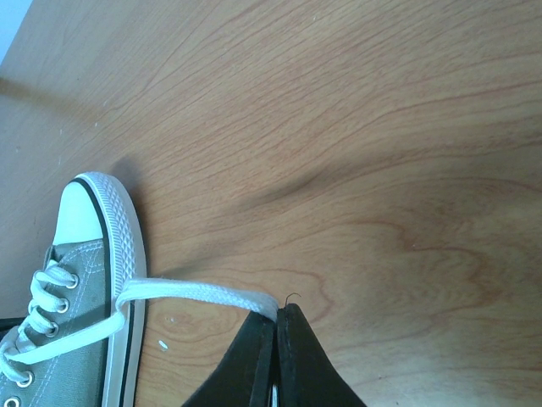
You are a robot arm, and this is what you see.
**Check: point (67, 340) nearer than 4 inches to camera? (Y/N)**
N

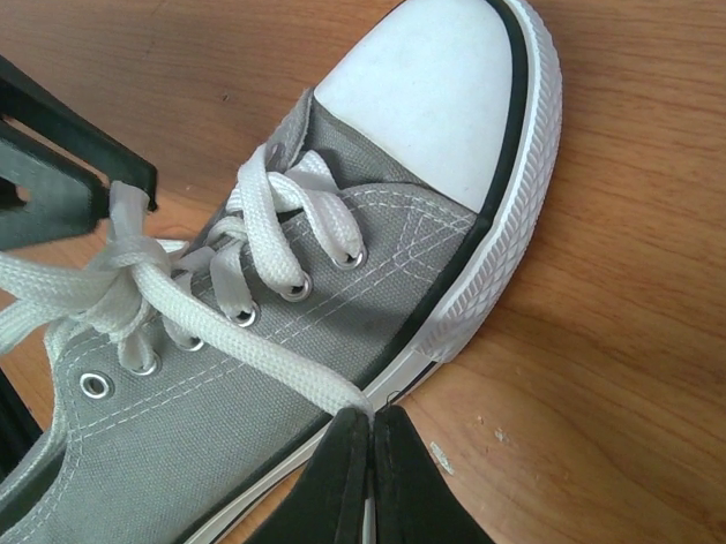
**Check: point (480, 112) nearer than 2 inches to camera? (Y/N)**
N

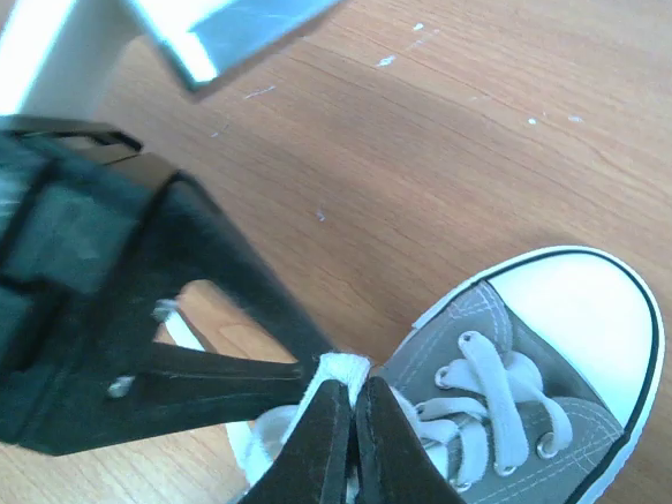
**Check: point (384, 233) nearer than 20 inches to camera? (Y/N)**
Y

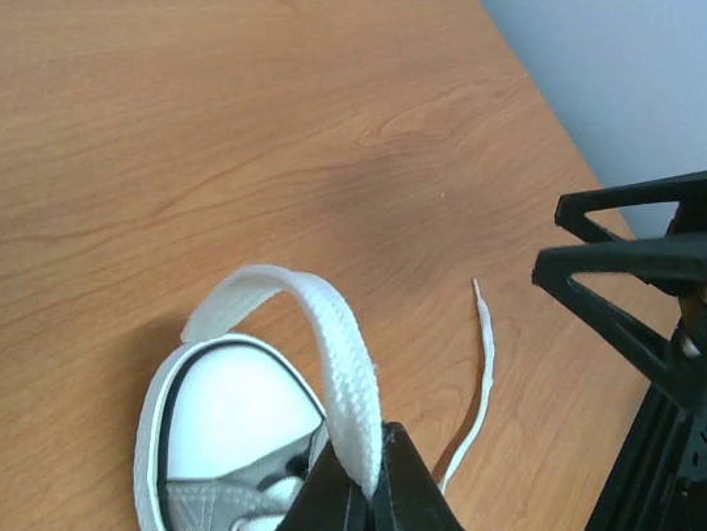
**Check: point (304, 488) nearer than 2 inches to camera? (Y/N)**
N

